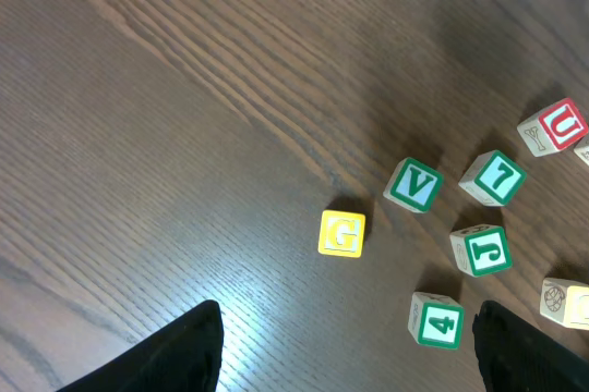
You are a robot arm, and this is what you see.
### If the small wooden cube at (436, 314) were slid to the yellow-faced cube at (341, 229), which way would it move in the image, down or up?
up

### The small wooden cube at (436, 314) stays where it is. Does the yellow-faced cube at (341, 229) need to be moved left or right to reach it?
right

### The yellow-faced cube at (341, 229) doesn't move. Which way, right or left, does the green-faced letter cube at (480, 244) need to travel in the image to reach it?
left

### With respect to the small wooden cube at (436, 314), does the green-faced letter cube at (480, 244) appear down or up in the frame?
up

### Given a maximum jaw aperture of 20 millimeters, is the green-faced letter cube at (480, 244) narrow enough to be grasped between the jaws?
no

